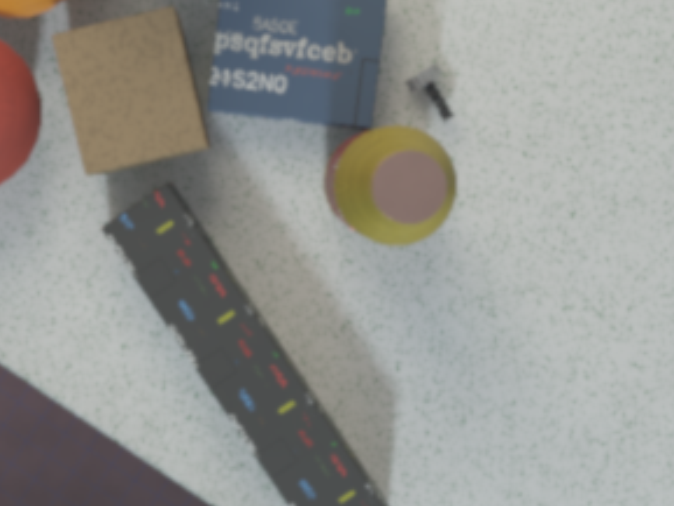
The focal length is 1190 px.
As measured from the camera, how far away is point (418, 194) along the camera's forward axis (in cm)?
48.7

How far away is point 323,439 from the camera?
0.600 metres

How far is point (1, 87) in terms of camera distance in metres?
0.549

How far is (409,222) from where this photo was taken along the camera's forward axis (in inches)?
19.20

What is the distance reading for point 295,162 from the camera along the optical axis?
2.062 feet

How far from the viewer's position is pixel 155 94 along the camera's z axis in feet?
1.854

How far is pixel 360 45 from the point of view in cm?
59.9

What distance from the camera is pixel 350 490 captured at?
0.603 meters
